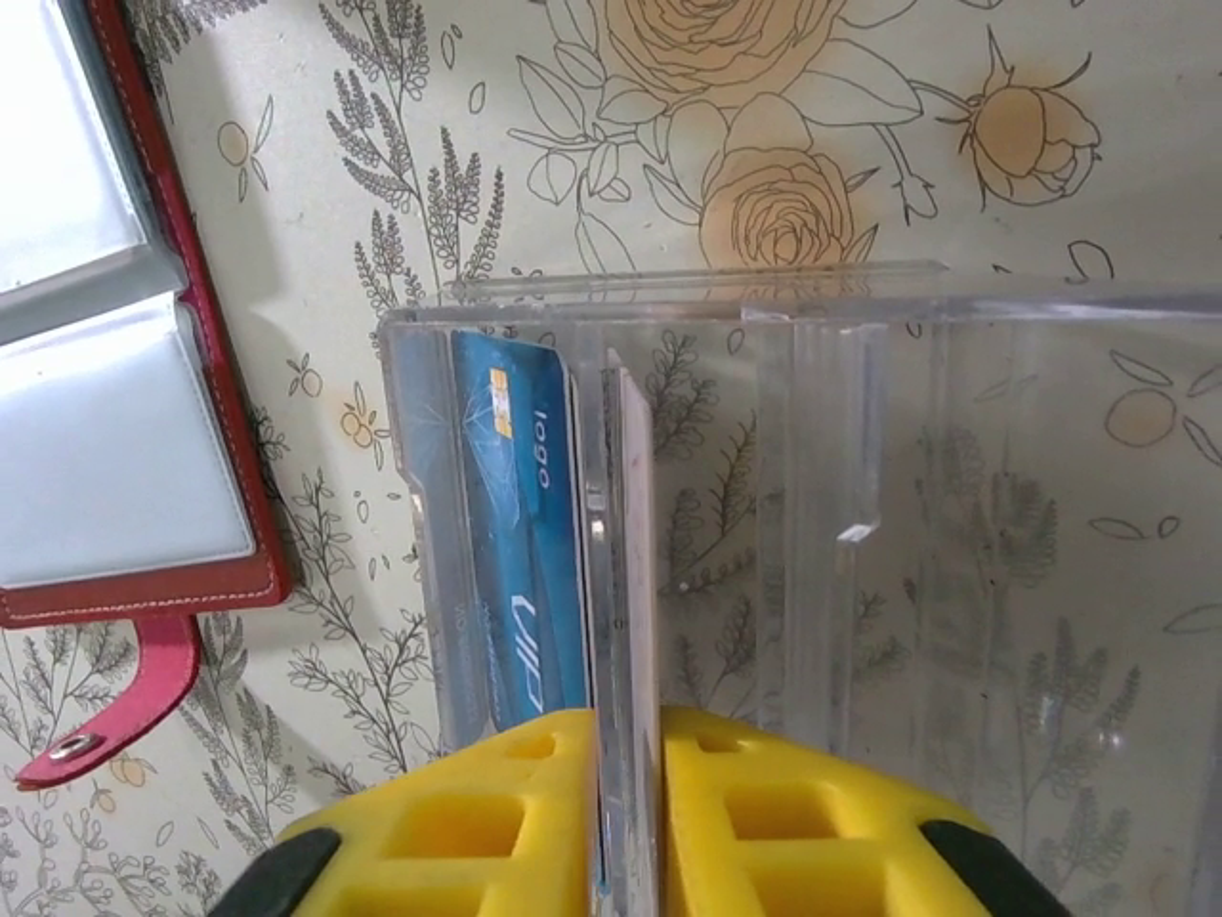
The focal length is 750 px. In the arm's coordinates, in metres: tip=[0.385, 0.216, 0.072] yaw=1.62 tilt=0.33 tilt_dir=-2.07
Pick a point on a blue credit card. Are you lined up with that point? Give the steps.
Blue credit card: pixel (524, 554)
Where the gripper would land: (704, 562)
Offset right in the image ≈ -0.023 m
Offset up in the image ≈ 0.012 m
Image right, in the arm's axes = (cos(yaw), sin(yaw)) = (cos(1.62), sin(1.62)) = (-0.049, 0.999)
Image up, in the arm's axes = (-sin(yaw), cos(yaw)) = (-0.999, -0.049)
Move = offset right × image right + offset up × image up = -0.023 × (-0.049, 0.999) + 0.012 × (-0.999, -0.049) = (-0.011, -0.024) m
New position = tip + move = (0.385, 0.216) + (-0.011, -0.024) = (0.374, 0.192) m
Distance to move = √((-0.011)² + (-0.024)²) = 0.026 m
Lined up (within 0.02 m)? 0.026 ≥ 0.02, so no
